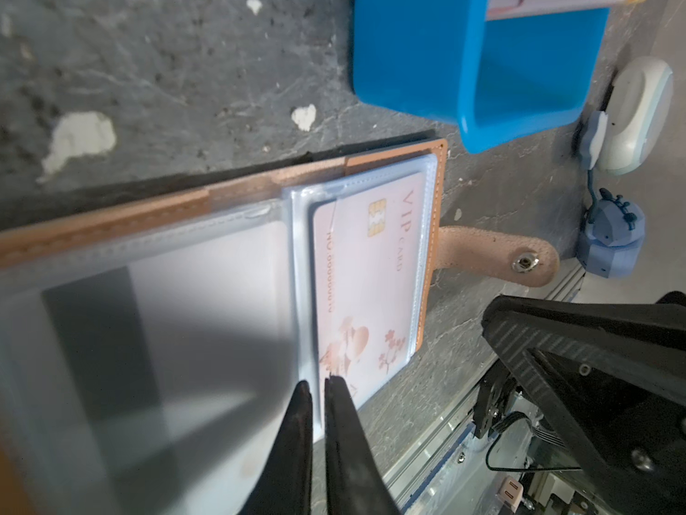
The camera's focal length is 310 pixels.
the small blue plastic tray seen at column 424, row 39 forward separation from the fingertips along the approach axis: 1.2 cm.
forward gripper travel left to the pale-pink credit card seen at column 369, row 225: 3.2 cm.
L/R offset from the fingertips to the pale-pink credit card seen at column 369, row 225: 1.7 cm to the right.
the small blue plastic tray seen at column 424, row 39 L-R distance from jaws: 2.2 cm to the right.
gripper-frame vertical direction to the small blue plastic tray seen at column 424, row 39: Up.
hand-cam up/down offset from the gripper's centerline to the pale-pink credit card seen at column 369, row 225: 4.1 cm up.
